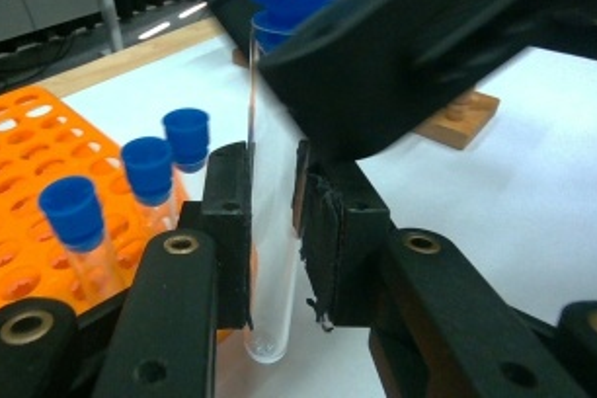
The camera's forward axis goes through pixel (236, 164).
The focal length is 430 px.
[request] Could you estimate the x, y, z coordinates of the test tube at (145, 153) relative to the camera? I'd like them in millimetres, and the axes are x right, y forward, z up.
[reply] (-29, 136, 4)
